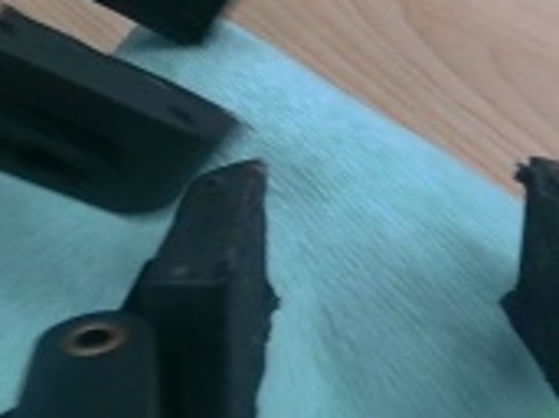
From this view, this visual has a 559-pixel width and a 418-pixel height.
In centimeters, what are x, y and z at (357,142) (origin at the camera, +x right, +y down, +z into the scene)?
(1.6, -1.3, 13.7)

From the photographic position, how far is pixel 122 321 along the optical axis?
7.1cm

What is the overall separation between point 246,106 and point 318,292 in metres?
0.04

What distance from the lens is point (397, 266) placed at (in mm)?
117

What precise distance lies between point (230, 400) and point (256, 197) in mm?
30

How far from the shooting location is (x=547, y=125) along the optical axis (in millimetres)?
171

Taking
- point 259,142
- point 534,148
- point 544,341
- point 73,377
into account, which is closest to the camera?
point 73,377

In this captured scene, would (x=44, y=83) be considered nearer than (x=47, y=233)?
Yes

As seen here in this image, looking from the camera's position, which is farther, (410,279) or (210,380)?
(410,279)

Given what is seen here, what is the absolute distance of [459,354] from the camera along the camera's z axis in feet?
0.35

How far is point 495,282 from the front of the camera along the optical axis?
0.11 meters

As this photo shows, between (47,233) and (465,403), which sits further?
(47,233)

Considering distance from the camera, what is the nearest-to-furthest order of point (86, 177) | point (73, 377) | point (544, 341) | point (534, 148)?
1. point (73, 377)
2. point (544, 341)
3. point (86, 177)
4. point (534, 148)

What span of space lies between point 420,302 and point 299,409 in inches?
0.99

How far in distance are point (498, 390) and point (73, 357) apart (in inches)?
2.52

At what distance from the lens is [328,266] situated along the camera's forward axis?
0.12 metres

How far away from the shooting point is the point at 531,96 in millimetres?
177

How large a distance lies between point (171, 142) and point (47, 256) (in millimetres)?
51

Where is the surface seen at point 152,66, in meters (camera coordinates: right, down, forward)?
(-0.027, -0.031, 0.156)

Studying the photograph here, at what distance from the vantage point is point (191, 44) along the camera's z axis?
0.16 metres

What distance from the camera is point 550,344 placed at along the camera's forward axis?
9.0 centimetres

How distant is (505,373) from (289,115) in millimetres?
65

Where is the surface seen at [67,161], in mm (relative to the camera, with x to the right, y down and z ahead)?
(-32, -7, 109)
